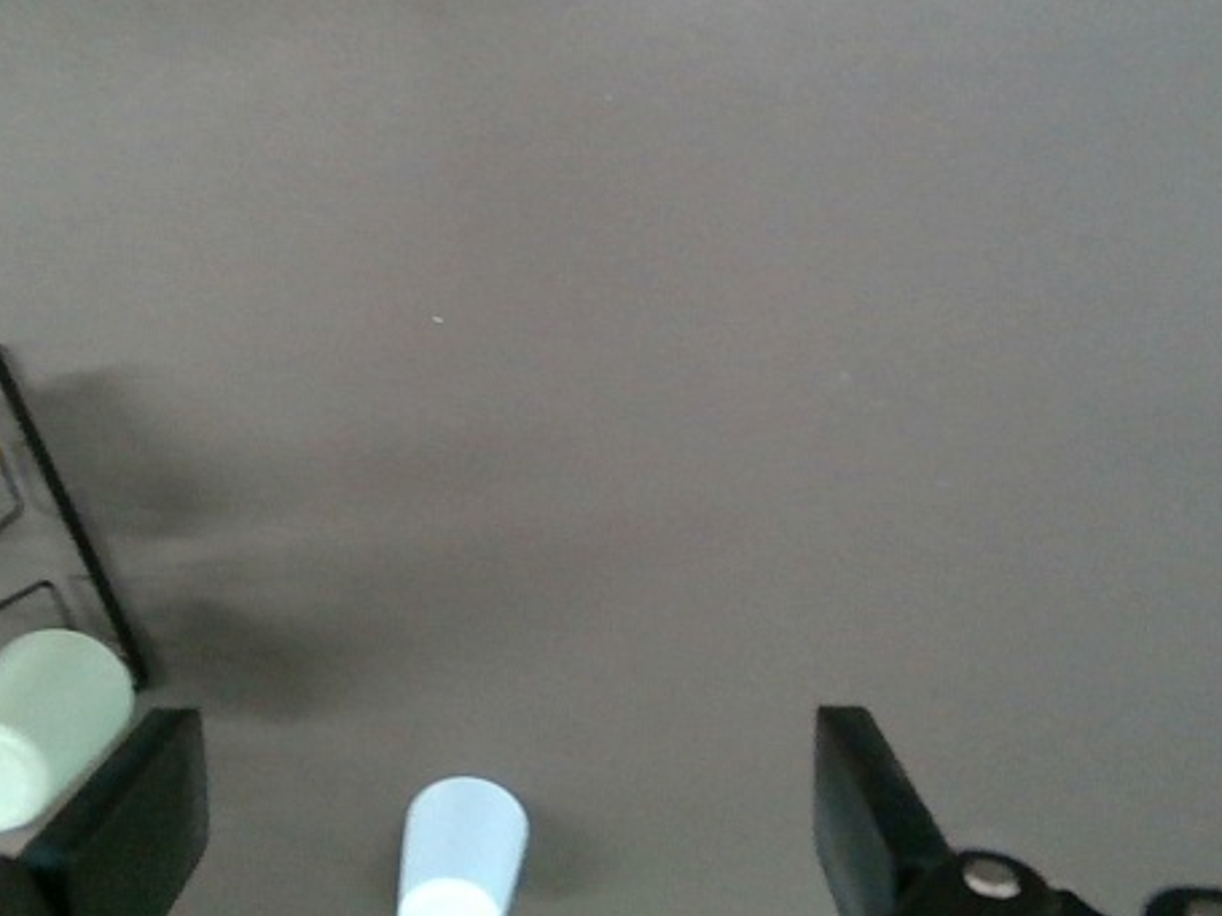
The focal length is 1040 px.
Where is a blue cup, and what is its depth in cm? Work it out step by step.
Location: (463, 866)
Edge pixels: (401, 863), (518, 880)
Size in pixels = √((518 - 401)² + (880 - 863)²) = 118 px
Physical size ≈ 6.9 cm
Distance = focal length × physical size / size in pixels = 1040 × 6.9 / 118 = 60.8 cm
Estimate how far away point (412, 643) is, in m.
0.63
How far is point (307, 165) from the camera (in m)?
0.56
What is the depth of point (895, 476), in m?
0.60
